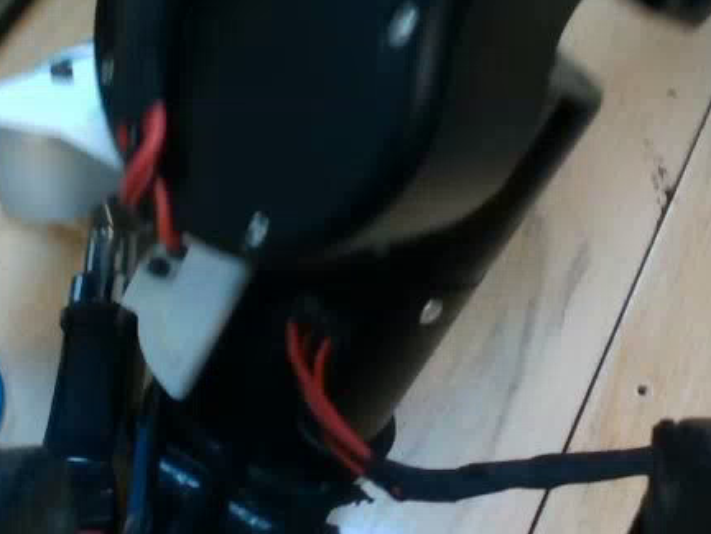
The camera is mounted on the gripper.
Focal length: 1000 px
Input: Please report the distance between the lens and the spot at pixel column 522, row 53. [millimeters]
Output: 155 mm
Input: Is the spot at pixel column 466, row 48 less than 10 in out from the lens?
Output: yes
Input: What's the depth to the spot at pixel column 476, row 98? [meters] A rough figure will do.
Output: 0.15 m
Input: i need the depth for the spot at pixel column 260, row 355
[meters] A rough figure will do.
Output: 0.20 m
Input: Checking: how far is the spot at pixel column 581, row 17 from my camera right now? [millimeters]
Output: 421 mm
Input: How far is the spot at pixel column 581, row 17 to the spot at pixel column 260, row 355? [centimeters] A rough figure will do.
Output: 27 cm
